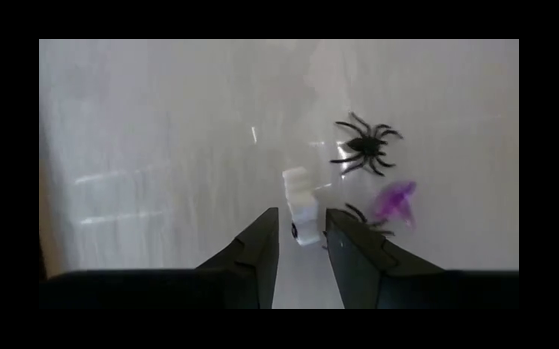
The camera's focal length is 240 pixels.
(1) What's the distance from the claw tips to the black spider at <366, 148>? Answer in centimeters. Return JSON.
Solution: {"answer_cm": 4.5}
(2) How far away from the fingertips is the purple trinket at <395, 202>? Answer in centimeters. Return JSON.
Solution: {"answer_cm": 4.6}
